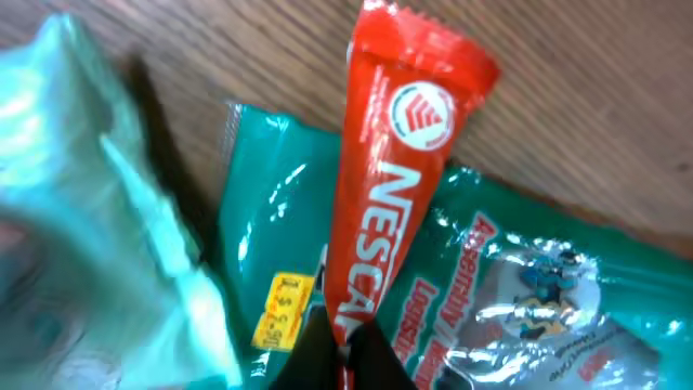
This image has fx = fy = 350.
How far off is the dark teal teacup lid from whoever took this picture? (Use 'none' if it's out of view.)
none
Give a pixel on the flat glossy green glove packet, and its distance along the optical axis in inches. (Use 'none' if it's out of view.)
column 520, row 314, 4.1 in
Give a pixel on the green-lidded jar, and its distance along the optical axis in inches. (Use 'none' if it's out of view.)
none
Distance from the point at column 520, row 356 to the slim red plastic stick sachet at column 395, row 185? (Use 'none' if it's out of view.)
2.9 in
